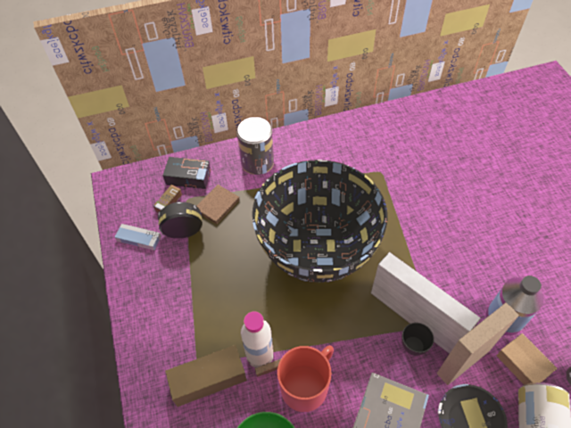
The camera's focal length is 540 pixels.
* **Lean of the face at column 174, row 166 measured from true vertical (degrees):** 90
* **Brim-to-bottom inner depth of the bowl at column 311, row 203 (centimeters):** 12.9
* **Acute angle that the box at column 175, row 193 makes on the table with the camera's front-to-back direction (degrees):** 32
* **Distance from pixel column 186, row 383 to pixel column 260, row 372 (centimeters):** 12.7
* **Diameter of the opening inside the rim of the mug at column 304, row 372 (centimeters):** 8.0
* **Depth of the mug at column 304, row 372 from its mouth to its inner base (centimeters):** 8.3
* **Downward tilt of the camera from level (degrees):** 56
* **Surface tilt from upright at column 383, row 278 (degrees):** 0
